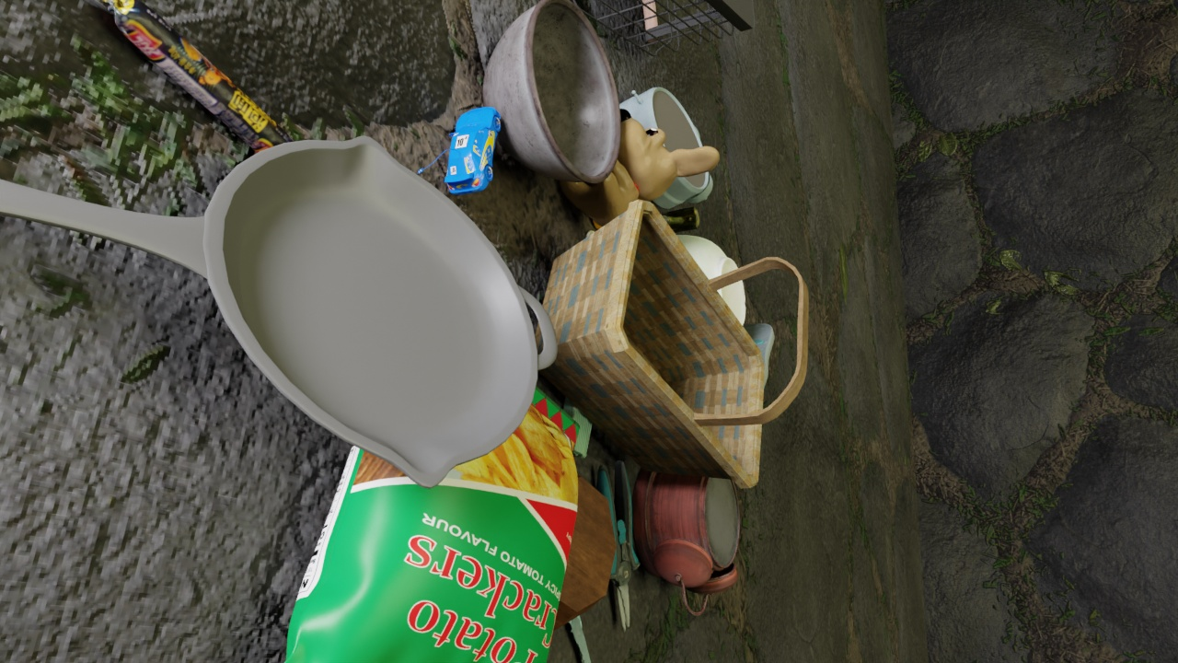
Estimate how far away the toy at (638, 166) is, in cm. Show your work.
Opposite edges: (584, 215), (714, 147)
True span ~ 13.3 cm
Span in pixels = sqrt((714 - 584)**2 + (215 - 147)**2) = 147 px
Focal length ~ 840 px
Distance from the camera = focal length * true span / span in pixels = 840 * 13.3 / 147 = 76.0 cm
